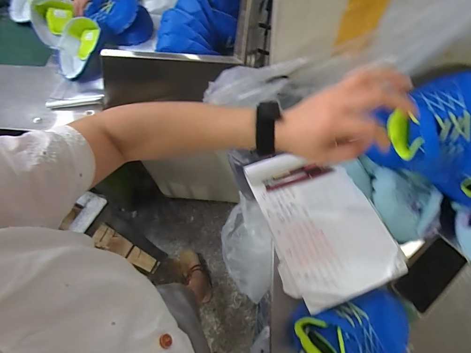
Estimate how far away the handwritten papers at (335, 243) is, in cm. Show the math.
Endpoints: (282, 154), (343, 302)
Actual size ≈ 29.1 cm
Apparent size = √((343 - 282)² + (302 - 154)²) = 160 px
Focal length ≈ 300 px
Depth = focal length · actual size / apparent size = 300 · 29.1 / 160 = 54.6 cm
